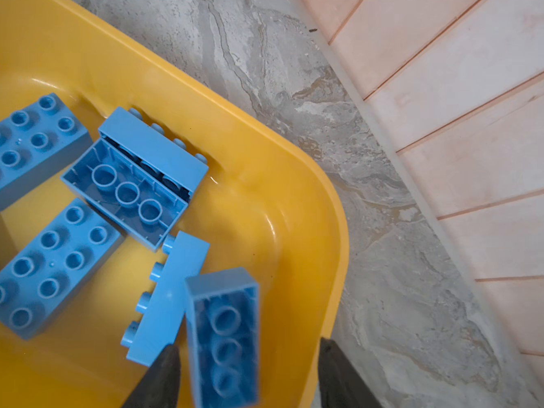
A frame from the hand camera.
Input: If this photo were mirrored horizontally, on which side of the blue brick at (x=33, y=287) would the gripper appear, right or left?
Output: left
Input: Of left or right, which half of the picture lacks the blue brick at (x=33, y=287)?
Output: right
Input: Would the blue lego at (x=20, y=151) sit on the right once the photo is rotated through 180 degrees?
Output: yes
